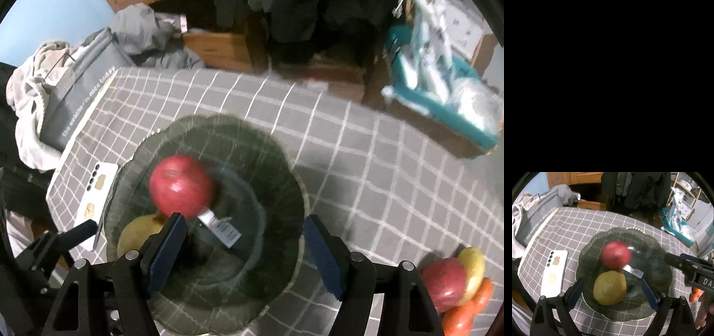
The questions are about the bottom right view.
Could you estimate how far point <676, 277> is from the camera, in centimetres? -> Looks like 19.3 centimetres.
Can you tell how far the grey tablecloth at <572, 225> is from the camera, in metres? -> Roughly 0.259 metres from the viewpoint.
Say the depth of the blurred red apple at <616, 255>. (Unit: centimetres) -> That's 16.7 centimetres.
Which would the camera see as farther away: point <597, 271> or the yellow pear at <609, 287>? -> It would be point <597, 271>.
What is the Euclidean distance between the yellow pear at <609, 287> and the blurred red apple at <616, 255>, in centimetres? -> I'd say 7.0 centimetres.
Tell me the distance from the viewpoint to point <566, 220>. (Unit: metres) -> Depth: 0.262 metres.
